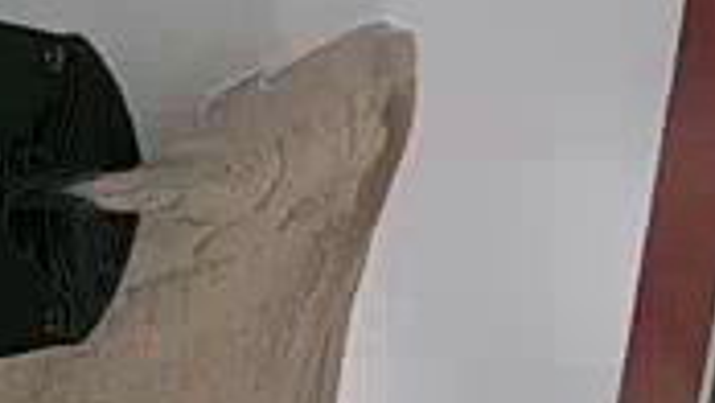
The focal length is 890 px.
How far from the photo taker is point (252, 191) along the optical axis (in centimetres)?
29.1

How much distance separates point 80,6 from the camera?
0.246 meters

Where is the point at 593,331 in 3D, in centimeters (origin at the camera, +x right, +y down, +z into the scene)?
(13.5, 7.3, 49.6)

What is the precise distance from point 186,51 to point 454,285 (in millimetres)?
175

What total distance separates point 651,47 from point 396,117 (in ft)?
0.671

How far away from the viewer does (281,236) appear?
308mm

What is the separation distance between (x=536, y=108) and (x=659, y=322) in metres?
2.626

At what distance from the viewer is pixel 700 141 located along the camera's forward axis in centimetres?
270.5

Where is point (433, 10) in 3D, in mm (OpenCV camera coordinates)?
(30, -73, 340)

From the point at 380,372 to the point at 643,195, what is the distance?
21.1 centimetres

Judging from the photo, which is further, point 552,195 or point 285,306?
point 552,195

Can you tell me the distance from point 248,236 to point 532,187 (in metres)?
0.170

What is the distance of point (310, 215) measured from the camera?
1.032ft

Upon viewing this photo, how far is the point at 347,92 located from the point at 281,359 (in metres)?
0.098

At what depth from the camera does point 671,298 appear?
9.341ft

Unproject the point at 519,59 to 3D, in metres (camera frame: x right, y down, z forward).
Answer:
(0.072, -0.062, 0.387)

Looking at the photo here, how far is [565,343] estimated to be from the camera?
0.476 metres

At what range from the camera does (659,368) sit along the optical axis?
293.2 centimetres

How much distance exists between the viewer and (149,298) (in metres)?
0.282
